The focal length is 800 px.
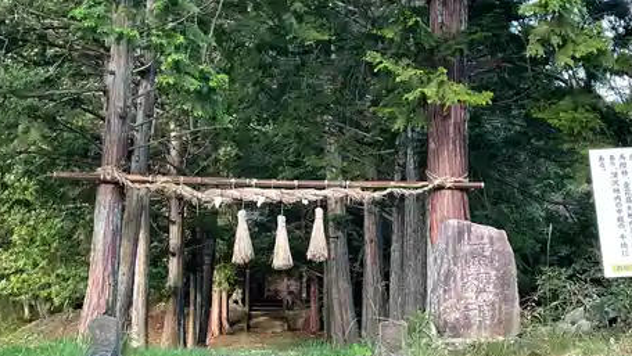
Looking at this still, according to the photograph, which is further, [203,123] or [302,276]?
[302,276]

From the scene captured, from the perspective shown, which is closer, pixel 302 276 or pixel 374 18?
pixel 374 18

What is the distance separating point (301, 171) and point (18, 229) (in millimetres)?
8765

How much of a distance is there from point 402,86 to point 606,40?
7.53 ft

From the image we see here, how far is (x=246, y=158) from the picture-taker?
14.5 meters

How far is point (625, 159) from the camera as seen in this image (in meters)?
6.49

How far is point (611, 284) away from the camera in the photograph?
7.22 m

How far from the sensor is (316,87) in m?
11.7

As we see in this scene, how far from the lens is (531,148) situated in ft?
40.0

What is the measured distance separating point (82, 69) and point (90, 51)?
1.20m

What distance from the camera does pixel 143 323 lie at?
1572 centimetres

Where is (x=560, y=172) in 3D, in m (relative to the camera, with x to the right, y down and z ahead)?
(4.55, -0.10, 14.73)

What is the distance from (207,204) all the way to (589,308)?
455cm

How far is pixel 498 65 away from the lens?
10420mm

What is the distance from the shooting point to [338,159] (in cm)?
1096

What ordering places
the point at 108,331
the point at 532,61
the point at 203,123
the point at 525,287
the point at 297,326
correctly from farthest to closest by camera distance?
the point at 297,326, the point at 203,123, the point at 525,287, the point at 532,61, the point at 108,331

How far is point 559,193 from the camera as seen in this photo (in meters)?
15.3

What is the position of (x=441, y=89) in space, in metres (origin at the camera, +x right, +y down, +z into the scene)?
(1.33, -0.94, 8.43)

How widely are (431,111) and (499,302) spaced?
3.13 meters

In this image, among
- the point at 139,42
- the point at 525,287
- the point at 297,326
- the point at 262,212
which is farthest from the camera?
the point at 297,326

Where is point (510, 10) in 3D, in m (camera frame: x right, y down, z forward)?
(2.62, -2.26, 10.68)

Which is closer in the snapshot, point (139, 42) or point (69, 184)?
point (139, 42)

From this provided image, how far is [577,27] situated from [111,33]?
15.0 ft
